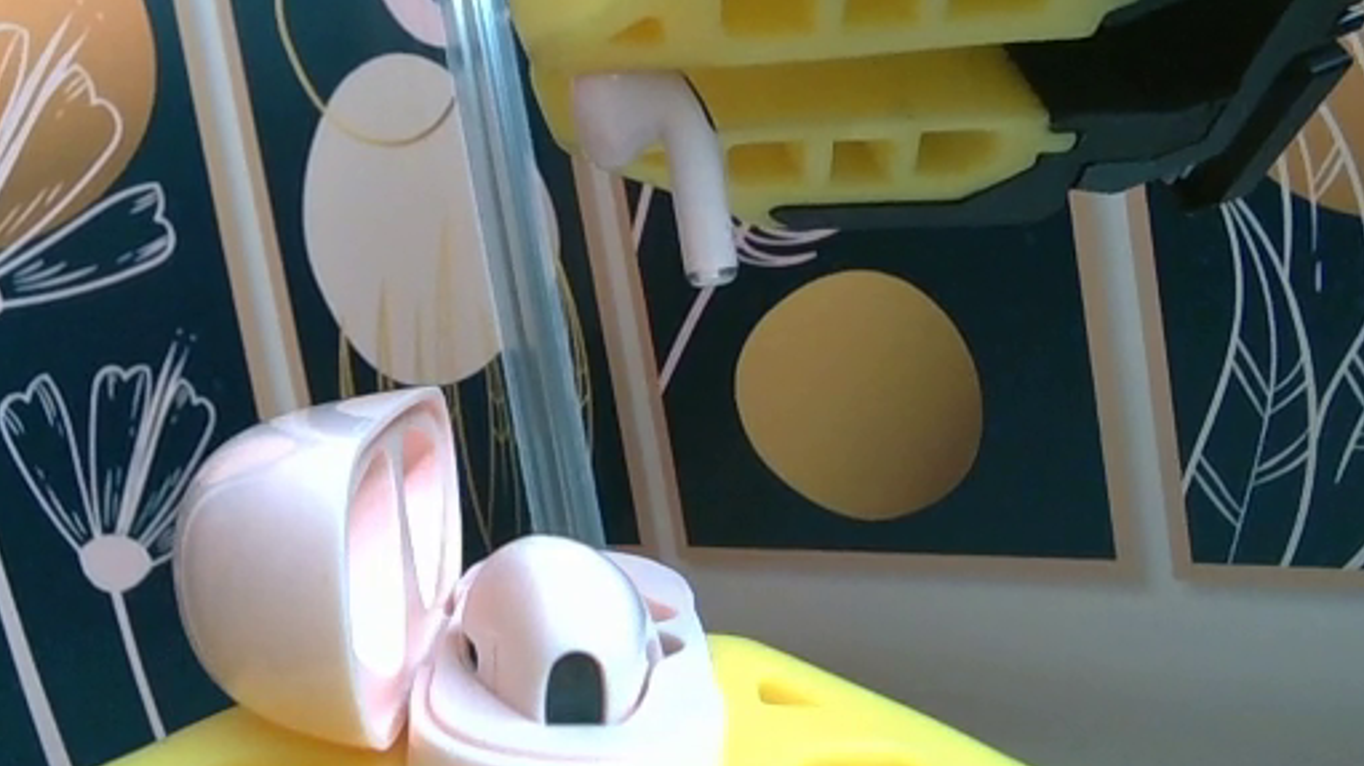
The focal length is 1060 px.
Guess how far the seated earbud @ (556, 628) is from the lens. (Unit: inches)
2.6 in

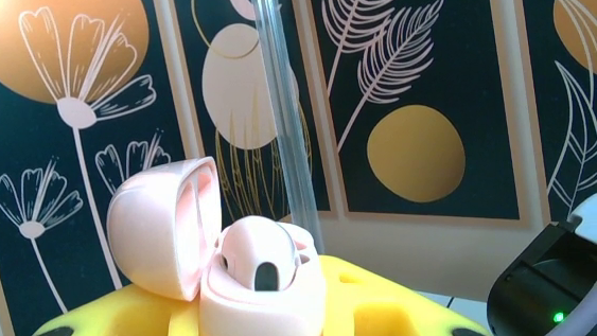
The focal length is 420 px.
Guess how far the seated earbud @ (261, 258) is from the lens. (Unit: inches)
2.7 in

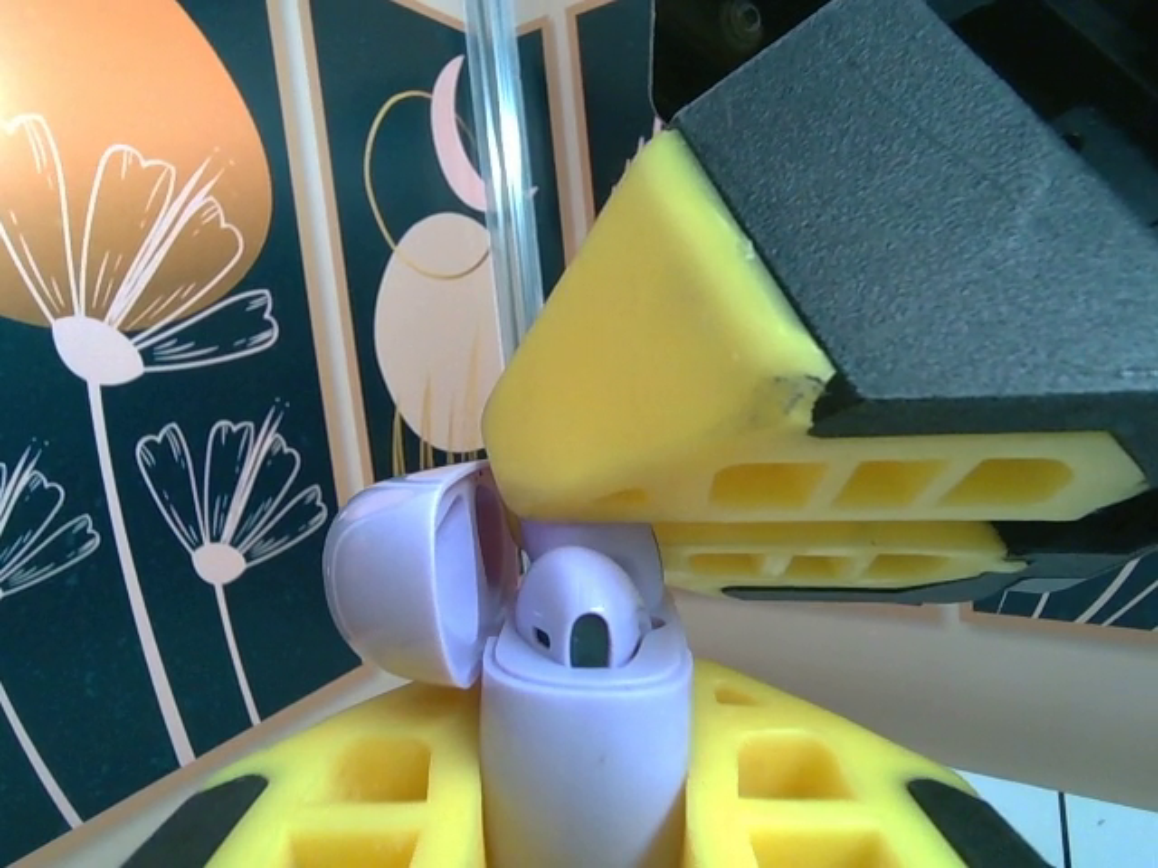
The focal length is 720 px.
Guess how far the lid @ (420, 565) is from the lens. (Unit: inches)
2.7 in

